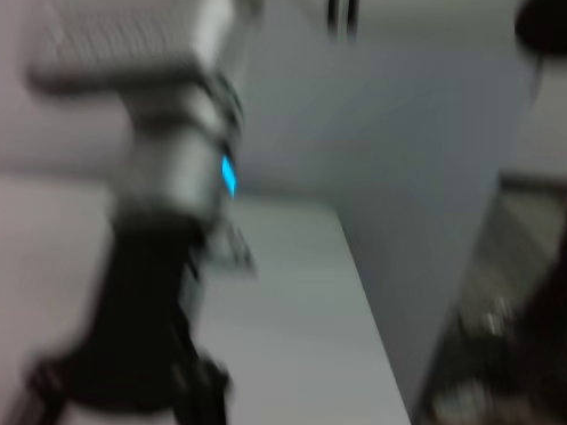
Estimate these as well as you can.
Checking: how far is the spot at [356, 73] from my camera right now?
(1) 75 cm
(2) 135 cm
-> (1) 75 cm
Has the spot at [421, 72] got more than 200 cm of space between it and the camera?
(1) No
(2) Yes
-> (1) No
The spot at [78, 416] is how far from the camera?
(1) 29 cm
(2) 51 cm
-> (2) 51 cm
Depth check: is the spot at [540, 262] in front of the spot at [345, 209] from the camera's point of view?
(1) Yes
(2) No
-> (2) No
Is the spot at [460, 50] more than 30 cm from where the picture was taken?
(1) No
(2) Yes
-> (2) Yes
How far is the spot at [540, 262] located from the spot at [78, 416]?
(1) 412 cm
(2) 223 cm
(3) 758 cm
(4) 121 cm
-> (2) 223 cm
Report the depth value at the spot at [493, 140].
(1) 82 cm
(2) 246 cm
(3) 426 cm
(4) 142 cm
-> (1) 82 cm
